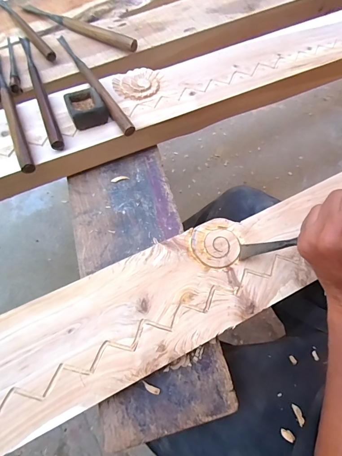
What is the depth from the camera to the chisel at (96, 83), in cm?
43.8
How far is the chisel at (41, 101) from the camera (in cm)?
43.0
